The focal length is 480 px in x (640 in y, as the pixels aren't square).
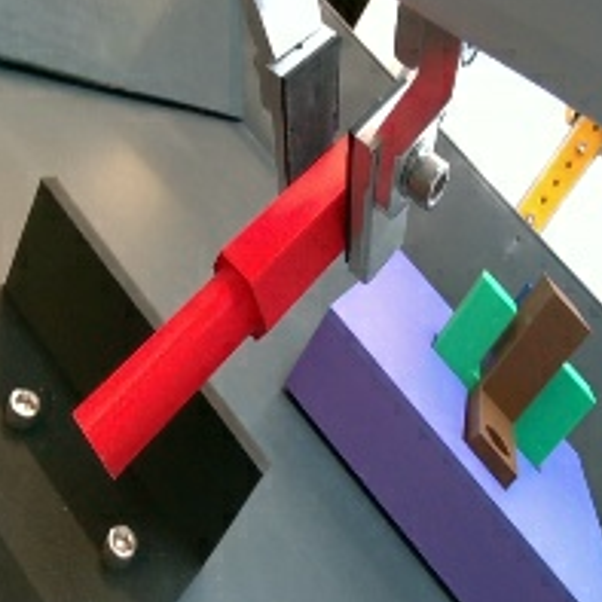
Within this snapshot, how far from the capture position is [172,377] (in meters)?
0.122

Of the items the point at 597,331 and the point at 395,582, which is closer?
the point at 395,582

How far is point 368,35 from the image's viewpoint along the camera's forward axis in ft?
1.977

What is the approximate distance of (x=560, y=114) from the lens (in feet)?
1.984

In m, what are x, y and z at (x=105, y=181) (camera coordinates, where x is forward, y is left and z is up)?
(0.315, 0.127, 0.058)

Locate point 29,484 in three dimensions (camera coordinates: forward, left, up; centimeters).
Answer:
(15.6, 8.9, -4.5)

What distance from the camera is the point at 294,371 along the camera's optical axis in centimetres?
29.2

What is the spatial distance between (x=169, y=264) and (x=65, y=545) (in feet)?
0.559

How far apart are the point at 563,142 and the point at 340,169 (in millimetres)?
516

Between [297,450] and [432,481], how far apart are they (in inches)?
3.08

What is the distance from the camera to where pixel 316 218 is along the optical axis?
0.131 m

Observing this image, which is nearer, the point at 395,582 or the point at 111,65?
the point at 395,582

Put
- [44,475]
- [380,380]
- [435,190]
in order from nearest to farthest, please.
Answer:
[435,190], [44,475], [380,380]

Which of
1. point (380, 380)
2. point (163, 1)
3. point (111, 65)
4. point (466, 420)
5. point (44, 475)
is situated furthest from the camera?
point (163, 1)

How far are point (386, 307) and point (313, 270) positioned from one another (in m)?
0.213

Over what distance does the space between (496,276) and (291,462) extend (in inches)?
14.41

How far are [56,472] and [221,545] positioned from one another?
7.0 centimetres

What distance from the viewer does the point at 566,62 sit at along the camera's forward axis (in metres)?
0.061

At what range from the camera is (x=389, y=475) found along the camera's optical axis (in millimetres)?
278

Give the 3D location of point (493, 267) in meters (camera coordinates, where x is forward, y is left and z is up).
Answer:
(0.534, -0.218, 0.028)

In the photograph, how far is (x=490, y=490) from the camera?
26.4cm

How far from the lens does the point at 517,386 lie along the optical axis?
0.324m

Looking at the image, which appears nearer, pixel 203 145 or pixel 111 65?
pixel 111 65
